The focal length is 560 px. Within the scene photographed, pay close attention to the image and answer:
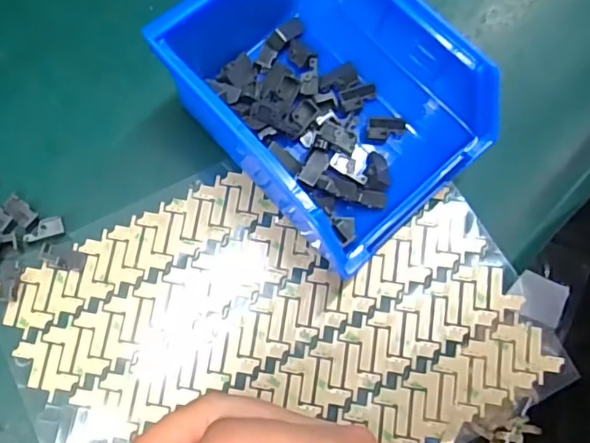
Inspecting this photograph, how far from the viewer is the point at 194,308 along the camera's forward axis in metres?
0.286

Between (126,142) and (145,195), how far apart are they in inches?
1.29

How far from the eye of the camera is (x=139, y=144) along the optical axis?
0.300 m

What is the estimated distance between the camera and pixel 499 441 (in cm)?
64.8

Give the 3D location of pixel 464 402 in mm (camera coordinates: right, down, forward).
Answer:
(81, 88, 284)

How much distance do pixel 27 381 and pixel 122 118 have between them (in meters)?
0.147

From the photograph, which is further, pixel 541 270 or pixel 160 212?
pixel 541 270

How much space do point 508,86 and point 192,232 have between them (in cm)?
20.4

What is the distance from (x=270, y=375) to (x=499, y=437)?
465mm

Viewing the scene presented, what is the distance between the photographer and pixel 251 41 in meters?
0.311

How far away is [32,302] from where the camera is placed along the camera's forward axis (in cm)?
27.6

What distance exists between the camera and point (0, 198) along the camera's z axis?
28.3 cm

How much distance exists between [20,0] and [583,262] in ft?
1.912

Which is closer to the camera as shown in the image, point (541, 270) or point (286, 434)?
point (286, 434)

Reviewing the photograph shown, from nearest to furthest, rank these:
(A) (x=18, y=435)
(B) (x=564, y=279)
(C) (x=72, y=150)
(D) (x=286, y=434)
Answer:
(D) (x=286, y=434), (A) (x=18, y=435), (C) (x=72, y=150), (B) (x=564, y=279)

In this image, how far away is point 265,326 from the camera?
288 millimetres

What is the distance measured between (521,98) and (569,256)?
35.1 centimetres

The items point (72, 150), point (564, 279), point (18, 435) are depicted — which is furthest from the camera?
point (564, 279)

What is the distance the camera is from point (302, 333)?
28.9 centimetres

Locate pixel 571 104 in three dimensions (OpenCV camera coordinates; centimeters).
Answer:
(15.7, -6.7, 33.8)

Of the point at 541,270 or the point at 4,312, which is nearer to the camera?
the point at 4,312

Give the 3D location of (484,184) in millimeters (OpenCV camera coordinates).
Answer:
(105, -21, 326)

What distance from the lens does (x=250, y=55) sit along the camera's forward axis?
0.310 m
